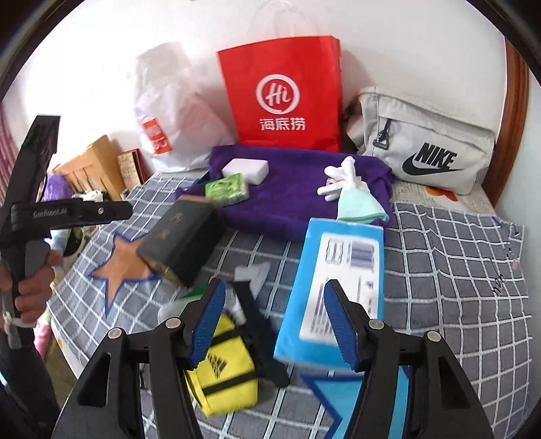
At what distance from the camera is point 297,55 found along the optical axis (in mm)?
270

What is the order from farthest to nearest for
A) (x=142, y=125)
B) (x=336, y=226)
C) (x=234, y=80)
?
(x=142, y=125)
(x=234, y=80)
(x=336, y=226)

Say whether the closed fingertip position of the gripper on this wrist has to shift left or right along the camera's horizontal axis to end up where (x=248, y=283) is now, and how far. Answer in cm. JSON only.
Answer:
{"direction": "left", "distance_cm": 3.4}

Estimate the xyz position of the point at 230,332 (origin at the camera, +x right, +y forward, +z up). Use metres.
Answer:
(-0.045, 0.189, -0.104)

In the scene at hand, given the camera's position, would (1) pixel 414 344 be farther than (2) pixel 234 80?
No

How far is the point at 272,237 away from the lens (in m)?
0.30

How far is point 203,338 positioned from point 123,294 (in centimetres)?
28.2

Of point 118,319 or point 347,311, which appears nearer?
point 347,311

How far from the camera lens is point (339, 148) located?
1.311 feet

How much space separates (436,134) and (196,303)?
44.2cm

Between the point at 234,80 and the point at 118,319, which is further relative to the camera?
the point at 234,80

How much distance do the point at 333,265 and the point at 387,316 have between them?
0.324ft

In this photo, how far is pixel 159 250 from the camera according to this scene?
9.09 inches

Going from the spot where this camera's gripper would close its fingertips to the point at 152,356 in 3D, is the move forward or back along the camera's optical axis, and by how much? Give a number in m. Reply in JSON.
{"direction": "back", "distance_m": 0.075}

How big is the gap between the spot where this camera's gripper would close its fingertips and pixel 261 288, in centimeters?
12.8

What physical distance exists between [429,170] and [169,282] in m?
0.50

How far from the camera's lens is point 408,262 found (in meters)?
0.24

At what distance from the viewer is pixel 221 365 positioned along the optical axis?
16.7 centimetres

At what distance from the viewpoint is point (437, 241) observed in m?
0.25

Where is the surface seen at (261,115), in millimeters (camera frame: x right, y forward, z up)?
(-28, 386, 237)

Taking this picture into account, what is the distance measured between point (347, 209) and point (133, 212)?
0.45 meters

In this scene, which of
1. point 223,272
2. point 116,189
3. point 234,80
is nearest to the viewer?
point 223,272

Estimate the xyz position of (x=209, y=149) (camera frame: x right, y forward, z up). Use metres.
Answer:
(-0.150, 0.437, 0.186)

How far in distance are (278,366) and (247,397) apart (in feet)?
0.16

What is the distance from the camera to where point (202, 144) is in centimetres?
42.2

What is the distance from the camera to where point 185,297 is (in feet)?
0.81

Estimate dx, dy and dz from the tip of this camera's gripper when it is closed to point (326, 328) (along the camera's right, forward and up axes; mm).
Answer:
(41, 26, -45)
